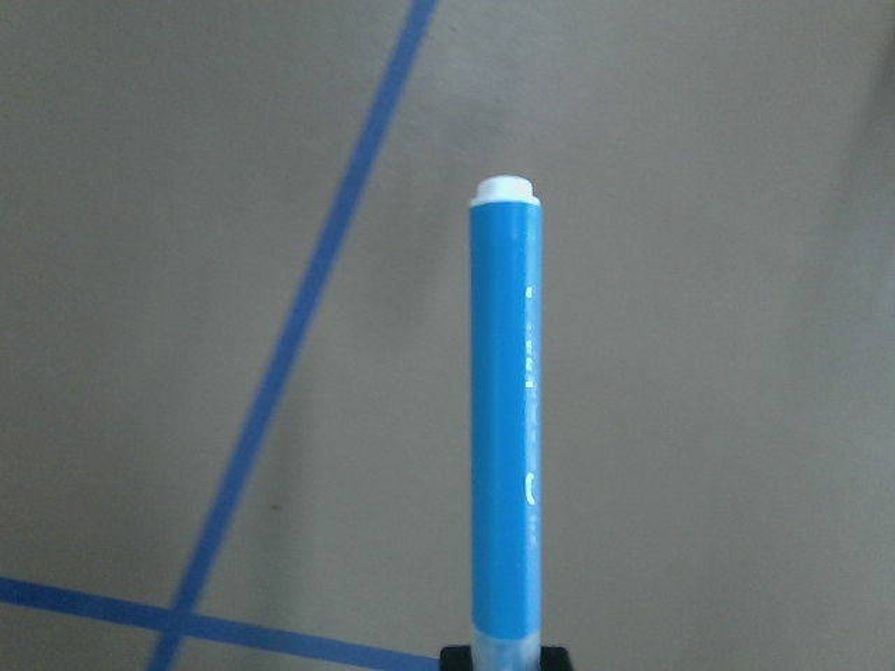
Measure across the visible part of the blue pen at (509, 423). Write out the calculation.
Actual span ≈ 1.4 cm
Edge pixels: (473, 423), (539, 423)
Apparent span = 539 - 473 = 66 px
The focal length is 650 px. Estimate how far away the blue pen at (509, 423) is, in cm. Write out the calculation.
Distance from the camera = focal length * actual span / apparent span = 650 * 1.4 / 66 = 13.8 cm
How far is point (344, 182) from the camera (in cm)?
27.7
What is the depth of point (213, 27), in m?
0.26
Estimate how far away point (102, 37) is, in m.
0.25
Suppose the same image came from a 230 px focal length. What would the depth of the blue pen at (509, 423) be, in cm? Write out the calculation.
Distance from the camera = focal length * actual span / apparent span = 230 * 1.4 / 66 = 4.9 cm
